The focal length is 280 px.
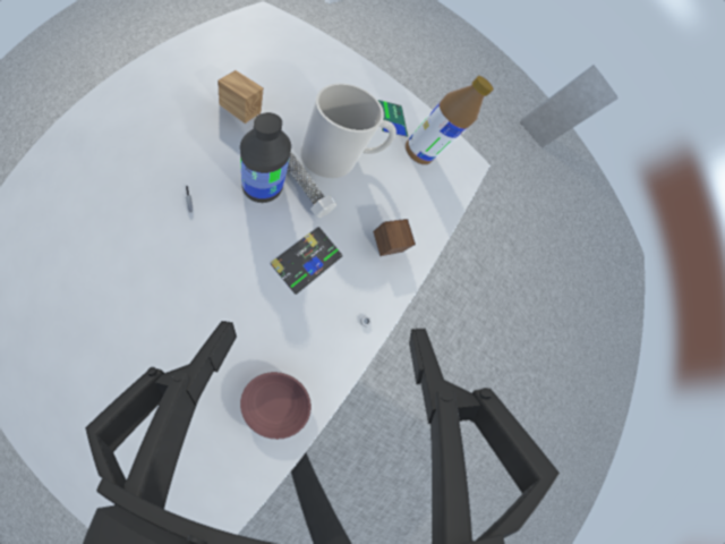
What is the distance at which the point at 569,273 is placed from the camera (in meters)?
2.074

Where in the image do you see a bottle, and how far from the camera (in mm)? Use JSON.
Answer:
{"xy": [264, 159], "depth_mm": 270}

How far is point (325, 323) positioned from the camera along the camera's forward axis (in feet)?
1.171

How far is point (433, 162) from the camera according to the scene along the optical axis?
486 mm

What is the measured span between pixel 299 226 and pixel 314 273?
0.225 ft

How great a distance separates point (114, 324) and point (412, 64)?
2.629 metres

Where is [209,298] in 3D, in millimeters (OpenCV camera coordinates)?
(-189, 33, 311)

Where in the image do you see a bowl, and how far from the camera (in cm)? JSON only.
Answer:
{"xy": [275, 405], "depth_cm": 30.8}

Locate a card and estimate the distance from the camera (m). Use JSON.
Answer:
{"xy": [306, 260], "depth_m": 0.365}

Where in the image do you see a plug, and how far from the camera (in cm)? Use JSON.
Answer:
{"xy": [188, 201], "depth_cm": 31.5}

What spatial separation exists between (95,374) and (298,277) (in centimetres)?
31.8

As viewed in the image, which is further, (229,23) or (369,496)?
(369,496)

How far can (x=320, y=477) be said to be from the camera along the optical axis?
107.6cm

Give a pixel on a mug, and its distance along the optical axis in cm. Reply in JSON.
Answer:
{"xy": [339, 143], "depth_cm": 32.3}

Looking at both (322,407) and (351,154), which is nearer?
(322,407)

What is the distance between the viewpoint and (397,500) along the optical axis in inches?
45.78

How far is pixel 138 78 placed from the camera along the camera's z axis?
31.5 cm

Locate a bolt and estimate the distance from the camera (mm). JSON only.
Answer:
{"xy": [310, 188], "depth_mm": 364}

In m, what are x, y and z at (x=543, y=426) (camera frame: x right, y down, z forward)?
(1.391, 1.191, 1.625)

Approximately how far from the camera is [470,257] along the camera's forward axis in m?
1.644

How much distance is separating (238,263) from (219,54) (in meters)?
0.430

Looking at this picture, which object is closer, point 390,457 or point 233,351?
point 233,351

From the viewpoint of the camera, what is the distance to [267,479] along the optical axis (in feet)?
0.925
